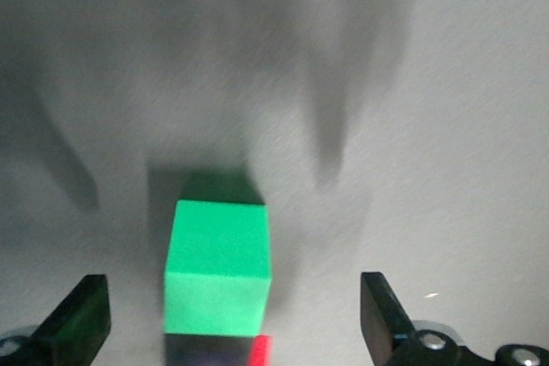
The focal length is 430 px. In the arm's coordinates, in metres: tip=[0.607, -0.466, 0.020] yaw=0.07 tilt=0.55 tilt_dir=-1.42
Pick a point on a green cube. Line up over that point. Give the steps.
Green cube: pixel (219, 266)
Where the gripper would land: (236, 301)
Error right in the picture ≈ -0.004 m
Error up in the picture ≈ 0.031 m
Picture right, in the arm's axes = (cos(yaw), sin(yaw)) = (cos(0.07), sin(0.07)) = (0.998, 0.070)
Picture up, in the arm's axes = (-sin(yaw), cos(yaw)) = (-0.070, 0.998)
Move = error right × picture right + error up × picture up = -0.004 × (0.998, 0.070) + 0.031 × (-0.070, 0.998) = (-0.006, 0.031) m
Target = tip + move = (0.607, -0.466) + (-0.006, 0.031) = (0.601, -0.435) m
Distance to move = √((-0.006)² + 0.031²) = 0.032 m
Lined up before the move (within 0.02 m)? 0.032 ≥ 0.02, so no
